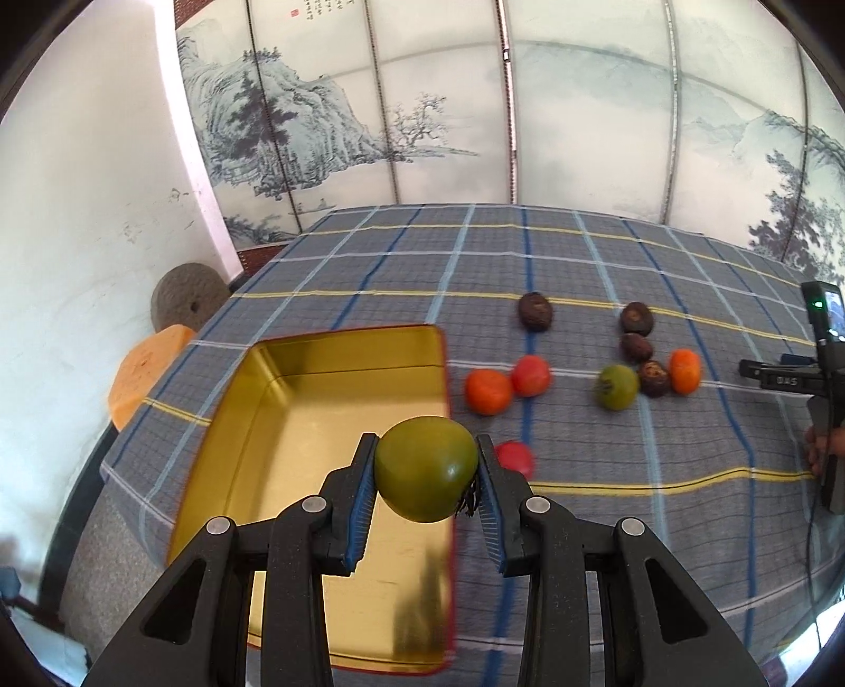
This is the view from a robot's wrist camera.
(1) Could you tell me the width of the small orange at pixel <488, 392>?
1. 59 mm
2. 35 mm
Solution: 2
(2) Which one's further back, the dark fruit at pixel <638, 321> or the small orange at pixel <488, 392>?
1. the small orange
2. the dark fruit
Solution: 2
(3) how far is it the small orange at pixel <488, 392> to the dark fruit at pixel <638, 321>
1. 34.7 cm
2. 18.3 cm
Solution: 2
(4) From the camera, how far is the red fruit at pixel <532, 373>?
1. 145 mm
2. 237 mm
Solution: 2
